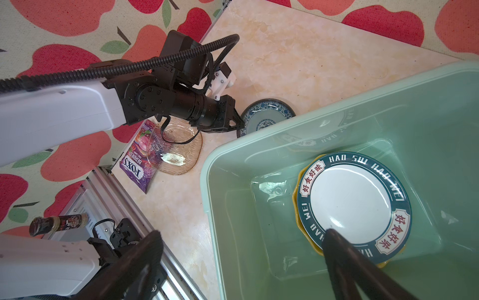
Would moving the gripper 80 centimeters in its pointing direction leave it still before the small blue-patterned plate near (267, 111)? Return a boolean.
False

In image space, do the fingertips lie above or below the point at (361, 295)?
Above.

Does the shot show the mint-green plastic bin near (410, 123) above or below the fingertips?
Above.

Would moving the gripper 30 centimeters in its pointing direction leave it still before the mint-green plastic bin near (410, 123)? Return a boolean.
False

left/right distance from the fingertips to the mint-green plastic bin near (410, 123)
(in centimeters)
Right 27.5 centimeters.

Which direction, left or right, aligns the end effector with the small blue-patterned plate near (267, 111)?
Right.

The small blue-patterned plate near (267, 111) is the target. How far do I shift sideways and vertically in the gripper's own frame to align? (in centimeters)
Right 6.9 centimeters and down 4.0 centimeters.

